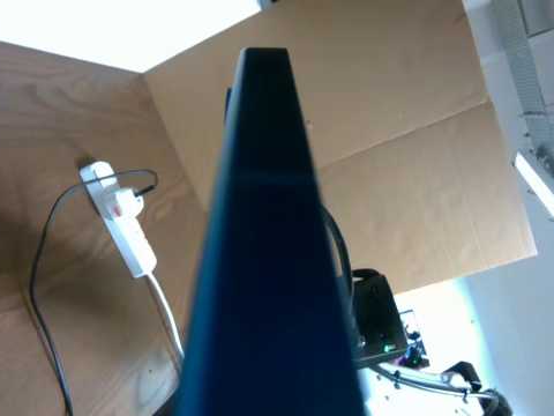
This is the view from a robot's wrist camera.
[request] Depth estimate for the point at x=462, y=395, please.
[reply] 40.1 cm.
[request] What is the Euclidean distance between the point at x=45, y=235 and the point at x=531, y=349?
[reply] 408.1 cm.
[request] What is the distance between the point at x=462, y=395 and the point at x=6, y=220, measured point to point?
[reply] 55.4 cm.
[request] The point at x=181, y=156 and the point at x=383, y=269: distance?
[reply] 62.3 cm.
[request] Where along the depth axis is the point at x=531, y=349, counting from the camera?
[reply] 340.5 cm.
